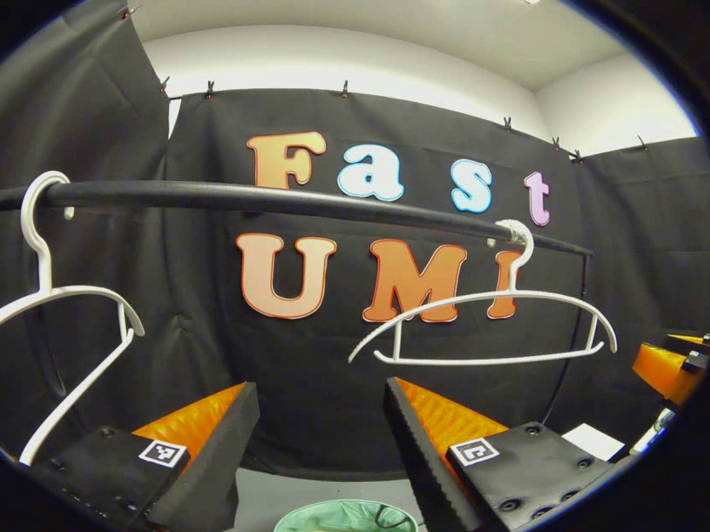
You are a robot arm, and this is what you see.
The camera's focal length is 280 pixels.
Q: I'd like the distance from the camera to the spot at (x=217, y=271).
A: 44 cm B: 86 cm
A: B: 86 cm
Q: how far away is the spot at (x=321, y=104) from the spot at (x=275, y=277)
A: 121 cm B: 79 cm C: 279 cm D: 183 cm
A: B: 79 cm
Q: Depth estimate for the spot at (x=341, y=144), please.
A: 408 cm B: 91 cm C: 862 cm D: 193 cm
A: B: 91 cm
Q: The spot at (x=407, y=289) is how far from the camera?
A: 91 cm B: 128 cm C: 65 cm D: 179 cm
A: A: 91 cm
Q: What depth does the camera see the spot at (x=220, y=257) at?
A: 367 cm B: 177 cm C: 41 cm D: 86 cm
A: D: 86 cm
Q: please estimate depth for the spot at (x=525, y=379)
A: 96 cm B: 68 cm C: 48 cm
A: A: 96 cm
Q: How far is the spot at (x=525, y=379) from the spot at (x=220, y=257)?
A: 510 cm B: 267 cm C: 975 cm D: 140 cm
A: D: 140 cm
